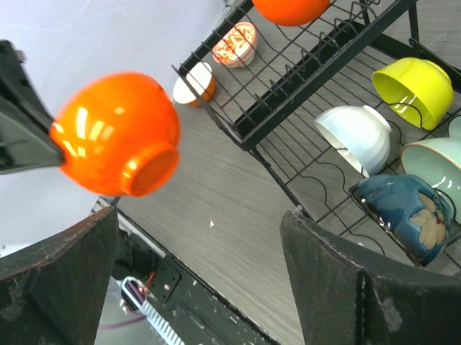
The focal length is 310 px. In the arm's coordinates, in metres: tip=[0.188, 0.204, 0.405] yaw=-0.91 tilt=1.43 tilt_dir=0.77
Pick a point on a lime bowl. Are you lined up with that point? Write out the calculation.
Lime bowl: pixel (415, 87)
Going straight down, the gripper lands at: (366, 304)
Offset right in the picture: about 0.137 m
Offset up in the picture: about 0.233 m
Picture right, in the arm's axes = (cos(yaw), sin(yaw)) = (cos(-0.91), sin(-0.91)) = (0.614, -0.790)
Picture up, in the arm's axes = (-sin(yaw), cos(yaw)) = (0.790, 0.614)
Move = offset right * picture right + offset up * picture up = 0.137 * (0.614, -0.790) + 0.233 * (0.790, 0.614) = (0.268, 0.035) m
New position = tip + move = (0.188, 0.204) + (0.268, 0.035) = (0.456, 0.239) m
Length of the move = sqrt(0.268^2 + 0.035^2) = 0.270 m
Lined up (within 0.02 m)? 0.270 >= 0.02, so no
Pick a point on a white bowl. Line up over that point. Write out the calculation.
White bowl: pixel (356, 136)
Going straight down, the gripper lands at: (366, 304)
Offset right in the picture: about 0.056 m, after correcting for the viewing angle (in raw pixels, the point is left of the landing spot)
Offset up in the picture: about 0.189 m
Picture right, in the arm's axes = (cos(yaw), sin(yaw)) = (cos(-0.91), sin(-0.91)) = (0.614, -0.790)
Picture up, in the arm's axes = (-sin(yaw), cos(yaw)) = (0.790, 0.614)
Move = offset right * picture right + offset up * picture up = 0.056 * (0.614, -0.790) + 0.189 * (0.790, 0.614) = (0.184, 0.072) m
New position = tip + move = (0.188, 0.204) + (0.184, 0.072) = (0.372, 0.276) m
Length of the move = sqrt(0.184^2 + 0.072^2) = 0.198 m
Lined up to begin with (within 0.02 m)? 0.198 >= 0.02, so no
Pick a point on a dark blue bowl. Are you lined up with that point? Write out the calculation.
Dark blue bowl: pixel (407, 211)
Going straight down, the gripper lands at: (366, 304)
Offset right in the picture: about 0.083 m
Offset up in the picture: about 0.074 m
Picture right, in the arm's axes = (cos(yaw), sin(yaw)) = (cos(-0.91), sin(-0.91)) = (0.614, -0.790)
Picture up, in the arm's axes = (-sin(yaw), cos(yaw)) = (0.790, 0.614)
Move = offset right * picture right + offset up * picture up = 0.083 * (0.614, -0.790) + 0.074 * (0.790, 0.614) = (0.109, -0.020) m
New position = tip + move = (0.188, 0.204) + (0.109, -0.020) = (0.297, 0.184) m
Length of the move = sqrt(0.109^2 + (-0.020)^2) = 0.111 m
Lined up (within 0.02 m)? 0.111 >= 0.02, so no
